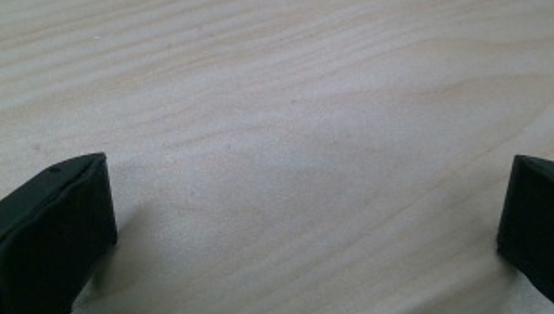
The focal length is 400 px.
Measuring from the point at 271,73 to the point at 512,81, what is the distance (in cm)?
7.1

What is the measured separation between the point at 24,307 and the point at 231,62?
82 millimetres

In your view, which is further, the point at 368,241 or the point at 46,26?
the point at 46,26

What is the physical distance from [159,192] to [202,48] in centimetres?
4.8

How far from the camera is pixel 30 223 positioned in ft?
0.203

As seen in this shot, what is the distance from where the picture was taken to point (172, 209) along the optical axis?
0.100 m

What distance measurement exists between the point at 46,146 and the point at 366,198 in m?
0.087

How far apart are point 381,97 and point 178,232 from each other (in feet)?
0.220

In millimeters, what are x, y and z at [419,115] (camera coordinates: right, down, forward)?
(40, -12, 112)

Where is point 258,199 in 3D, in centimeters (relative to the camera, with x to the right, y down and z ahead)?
(-0.5, 1.1, 10.1)

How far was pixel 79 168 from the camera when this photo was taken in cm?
7.8

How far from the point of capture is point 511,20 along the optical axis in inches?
5.01

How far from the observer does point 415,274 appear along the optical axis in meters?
0.094

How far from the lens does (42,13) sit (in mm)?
128

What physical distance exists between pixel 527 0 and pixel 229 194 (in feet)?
0.384

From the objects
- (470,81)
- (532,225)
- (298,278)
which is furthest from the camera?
(470,81)

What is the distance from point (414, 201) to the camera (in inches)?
3.98

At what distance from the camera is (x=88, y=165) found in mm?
80

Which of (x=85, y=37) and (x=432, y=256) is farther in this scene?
(x=85, y=37)

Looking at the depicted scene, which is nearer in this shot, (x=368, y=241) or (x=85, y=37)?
(x=368, y=241)

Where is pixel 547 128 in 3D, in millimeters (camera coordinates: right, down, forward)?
(75, -8, 111)

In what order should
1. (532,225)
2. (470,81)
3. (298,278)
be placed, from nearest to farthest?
(532,225) < (298,278) < (470,81)

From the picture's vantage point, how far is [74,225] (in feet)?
0.238
